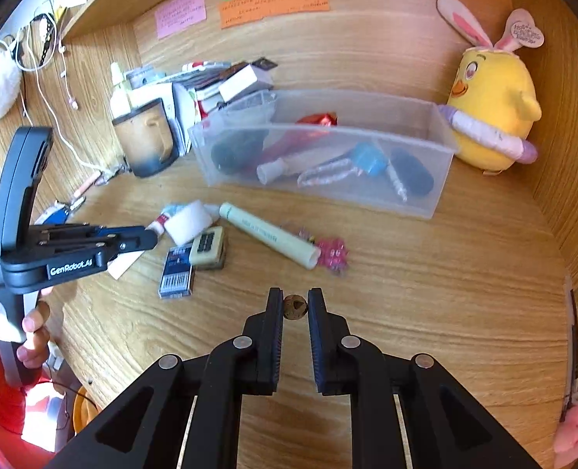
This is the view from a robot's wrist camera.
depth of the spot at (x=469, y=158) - 9 in.
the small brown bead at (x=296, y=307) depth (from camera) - 5 in.
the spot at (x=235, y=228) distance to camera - 9 in.
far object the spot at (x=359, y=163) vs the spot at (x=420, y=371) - The spot at (x=359, y=163).
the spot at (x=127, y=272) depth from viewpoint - 8 in.
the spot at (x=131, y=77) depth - 13 in.
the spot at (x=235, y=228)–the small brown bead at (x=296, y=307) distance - 5 in.
